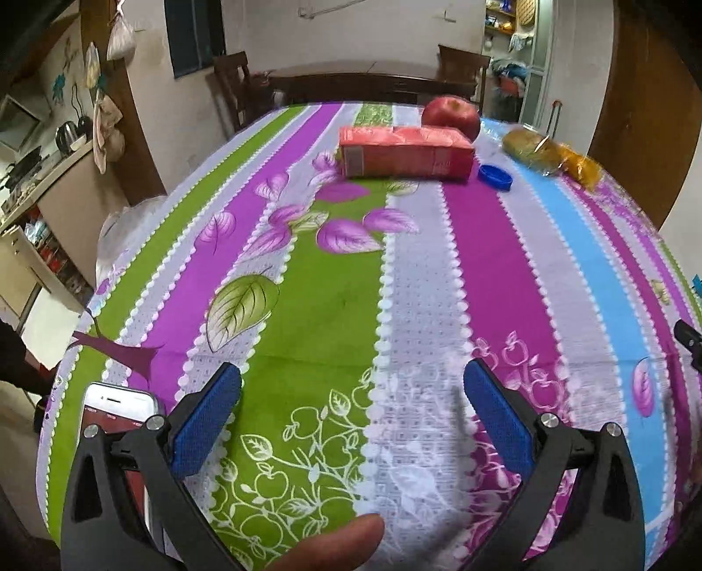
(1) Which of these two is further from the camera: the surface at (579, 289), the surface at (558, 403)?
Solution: the surface at (579, 289)
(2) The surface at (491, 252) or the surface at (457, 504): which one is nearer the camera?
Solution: the surface at (457, 504)
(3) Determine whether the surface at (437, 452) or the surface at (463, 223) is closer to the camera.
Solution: the surface at (437, 452)
